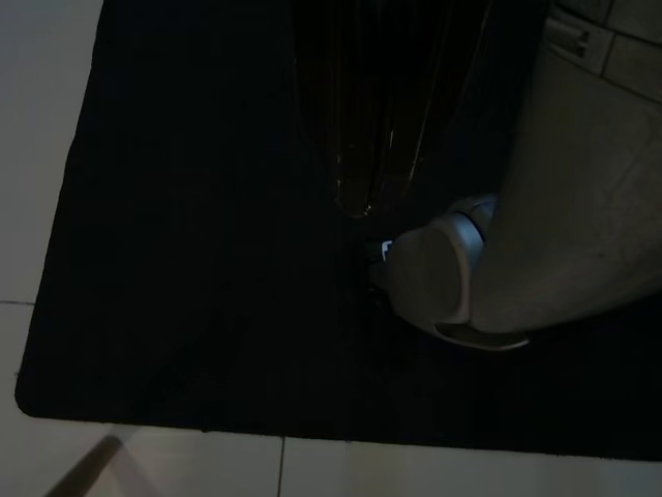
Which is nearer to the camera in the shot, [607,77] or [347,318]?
[607,77]

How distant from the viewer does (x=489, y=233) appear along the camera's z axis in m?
0.23

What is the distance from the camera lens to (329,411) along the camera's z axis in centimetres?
58.7

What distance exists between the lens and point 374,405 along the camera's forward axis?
0.59 m

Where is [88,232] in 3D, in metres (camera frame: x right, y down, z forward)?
(-0.367, -0.035, 0.621)

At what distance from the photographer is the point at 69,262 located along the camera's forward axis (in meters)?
0.61

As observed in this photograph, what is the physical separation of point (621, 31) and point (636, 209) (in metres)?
0.06

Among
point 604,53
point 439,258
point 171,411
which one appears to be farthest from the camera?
point 171,411

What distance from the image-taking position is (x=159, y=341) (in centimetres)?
59.2

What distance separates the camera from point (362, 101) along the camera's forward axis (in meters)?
0.07

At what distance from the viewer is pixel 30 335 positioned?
583mm

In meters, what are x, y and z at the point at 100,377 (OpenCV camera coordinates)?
(-0.324, 0.172, 0.577)

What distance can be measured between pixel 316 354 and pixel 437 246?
358 millimetres

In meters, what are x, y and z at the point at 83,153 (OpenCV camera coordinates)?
(-0.391, -0.161, 0.647)

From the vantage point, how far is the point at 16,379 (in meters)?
0.57

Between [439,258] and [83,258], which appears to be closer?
[439,258]

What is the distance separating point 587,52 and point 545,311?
0.412 ft

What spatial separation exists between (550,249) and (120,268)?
0.59 m

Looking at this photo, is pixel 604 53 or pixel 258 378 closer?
pixel 604 53

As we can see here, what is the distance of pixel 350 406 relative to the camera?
0.59 m

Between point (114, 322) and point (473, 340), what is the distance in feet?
1.67

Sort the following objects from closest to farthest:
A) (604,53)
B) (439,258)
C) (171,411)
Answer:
(604,53) < (439,258) < (171,411)

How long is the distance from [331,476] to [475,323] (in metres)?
0.42
